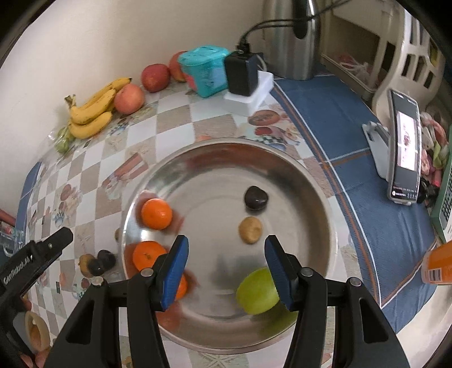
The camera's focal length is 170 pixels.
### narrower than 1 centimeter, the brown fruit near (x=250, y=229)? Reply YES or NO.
NO.

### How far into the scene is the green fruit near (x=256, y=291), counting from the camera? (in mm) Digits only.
131

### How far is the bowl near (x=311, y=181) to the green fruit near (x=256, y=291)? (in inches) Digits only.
4.8

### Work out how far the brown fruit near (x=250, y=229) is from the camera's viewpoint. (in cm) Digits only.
16.7

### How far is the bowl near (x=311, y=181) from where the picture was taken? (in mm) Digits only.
165

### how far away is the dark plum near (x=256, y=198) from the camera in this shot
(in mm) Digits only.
183

